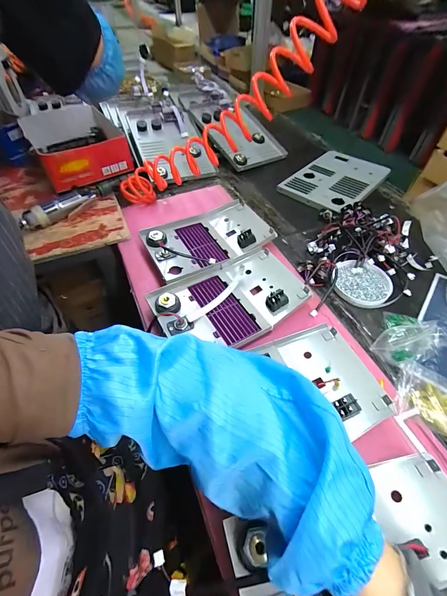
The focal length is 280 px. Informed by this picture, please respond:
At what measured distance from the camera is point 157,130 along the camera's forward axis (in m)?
0.829

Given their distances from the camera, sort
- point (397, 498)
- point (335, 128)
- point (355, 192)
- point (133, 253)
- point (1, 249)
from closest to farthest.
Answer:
point (397, 498) → point (1, 249) → point (133, 253) → point (355, 192) → point (335, 128)

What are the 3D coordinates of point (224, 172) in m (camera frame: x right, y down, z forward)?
(0.002, -0.350, 0.779)

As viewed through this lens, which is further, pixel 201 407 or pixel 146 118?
pixel 146 118

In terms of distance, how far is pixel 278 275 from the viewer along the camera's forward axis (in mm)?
476

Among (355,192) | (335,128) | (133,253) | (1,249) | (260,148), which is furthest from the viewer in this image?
(335,128)

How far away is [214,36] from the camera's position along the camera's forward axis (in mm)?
1711

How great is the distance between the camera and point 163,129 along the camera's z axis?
796mm

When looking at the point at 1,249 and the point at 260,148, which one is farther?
the point at 260,148

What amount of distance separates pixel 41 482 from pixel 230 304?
12.41 inches

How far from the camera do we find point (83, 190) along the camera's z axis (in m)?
0.636

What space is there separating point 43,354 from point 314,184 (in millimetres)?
705

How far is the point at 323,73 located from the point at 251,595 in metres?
1.387

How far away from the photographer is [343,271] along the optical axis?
51.8cm

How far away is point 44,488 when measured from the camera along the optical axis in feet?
0.743

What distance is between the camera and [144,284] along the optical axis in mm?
508

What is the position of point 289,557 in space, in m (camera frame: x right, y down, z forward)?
(0.042, 0.166, 0.178)

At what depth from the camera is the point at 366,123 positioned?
941mm

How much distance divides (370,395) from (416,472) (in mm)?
84

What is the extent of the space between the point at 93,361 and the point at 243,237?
0.379 m

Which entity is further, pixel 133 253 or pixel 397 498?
pixel 133 253

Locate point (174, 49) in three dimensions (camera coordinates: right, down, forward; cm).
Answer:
(-28.0, -142.6, 160.3)

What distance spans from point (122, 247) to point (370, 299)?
48.7 cm
